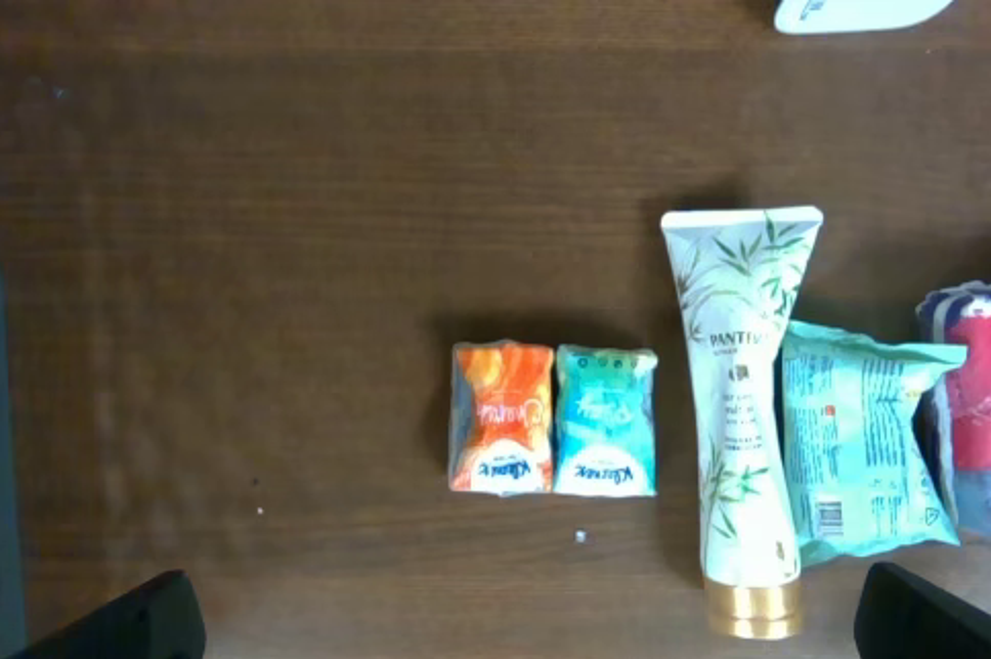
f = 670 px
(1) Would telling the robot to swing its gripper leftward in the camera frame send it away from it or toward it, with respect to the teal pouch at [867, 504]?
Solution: away from it
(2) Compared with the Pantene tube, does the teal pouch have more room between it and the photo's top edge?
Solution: yes
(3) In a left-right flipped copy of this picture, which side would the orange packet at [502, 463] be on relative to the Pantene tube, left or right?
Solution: right
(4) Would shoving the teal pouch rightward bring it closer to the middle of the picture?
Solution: no
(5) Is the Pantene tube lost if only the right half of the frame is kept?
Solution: no
